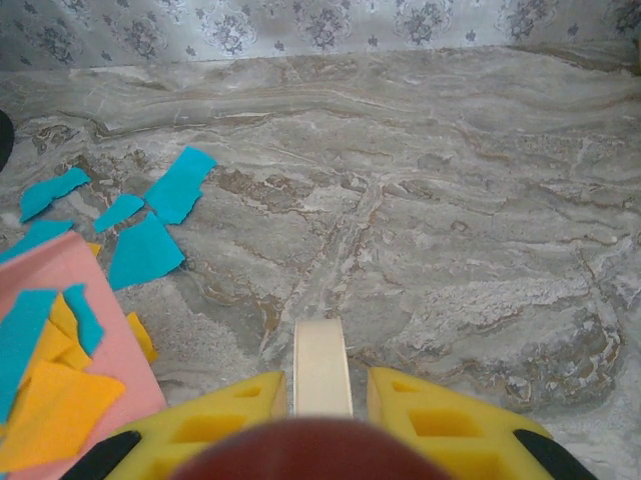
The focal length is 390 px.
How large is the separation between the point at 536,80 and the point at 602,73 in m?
0.072

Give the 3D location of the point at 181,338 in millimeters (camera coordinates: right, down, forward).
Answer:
(-111, 78, 308)

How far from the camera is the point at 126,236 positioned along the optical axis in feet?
1.200

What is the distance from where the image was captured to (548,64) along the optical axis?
1.462 ft

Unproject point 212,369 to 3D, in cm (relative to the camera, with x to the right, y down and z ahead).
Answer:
(-8.2, 9.7, 29.3)

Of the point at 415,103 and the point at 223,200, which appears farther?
the point at 415,103

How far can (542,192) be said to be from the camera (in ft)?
1.154

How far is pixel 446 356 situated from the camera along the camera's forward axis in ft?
0.928

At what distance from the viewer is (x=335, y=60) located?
0.486m

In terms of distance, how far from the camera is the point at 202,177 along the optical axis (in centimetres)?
39.8

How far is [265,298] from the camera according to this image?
320 millimetres

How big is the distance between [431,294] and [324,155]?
0.180m

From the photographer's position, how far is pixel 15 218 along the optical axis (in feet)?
1.286

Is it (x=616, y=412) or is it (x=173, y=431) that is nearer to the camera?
(x=173, y=431)

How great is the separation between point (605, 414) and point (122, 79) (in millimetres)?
606

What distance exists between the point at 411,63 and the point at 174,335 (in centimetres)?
39.9

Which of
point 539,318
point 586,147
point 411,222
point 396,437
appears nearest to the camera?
point 396,437
